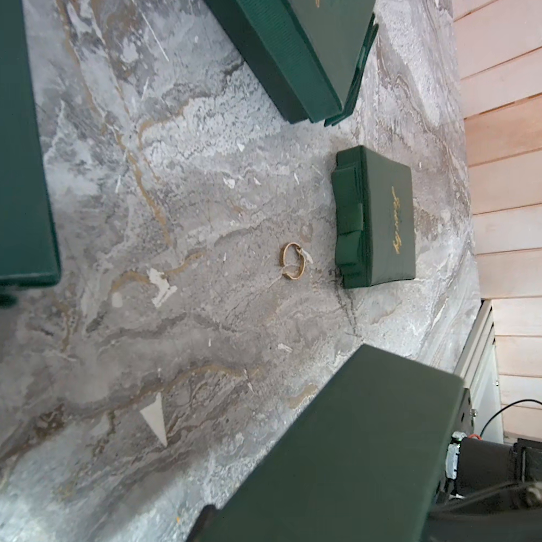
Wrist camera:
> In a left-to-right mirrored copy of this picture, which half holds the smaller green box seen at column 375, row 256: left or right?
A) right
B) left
B) left
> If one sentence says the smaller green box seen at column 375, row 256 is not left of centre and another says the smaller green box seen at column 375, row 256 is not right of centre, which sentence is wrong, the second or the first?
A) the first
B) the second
B) the second
